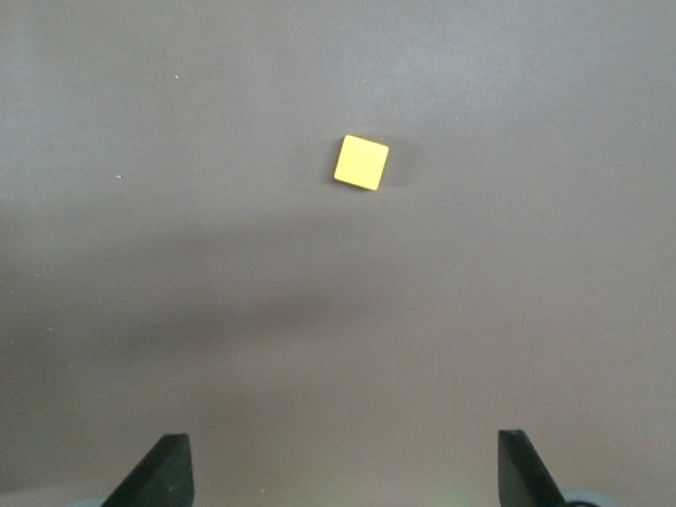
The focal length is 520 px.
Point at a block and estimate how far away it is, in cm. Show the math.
Pixel: (362, 162)
Edge pixels: (354, 186), (367, 139)
Size in pixels = √((367 - 354)² + (186 - 139)²) = 49 px
Actual size ≈ 5.4 cm
Depth = focal length × actual size / size in pixels = 520 × 5.4 / 49 = 57.3 cm
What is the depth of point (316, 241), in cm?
64.2
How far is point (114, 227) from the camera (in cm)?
63.3
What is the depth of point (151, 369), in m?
0.68
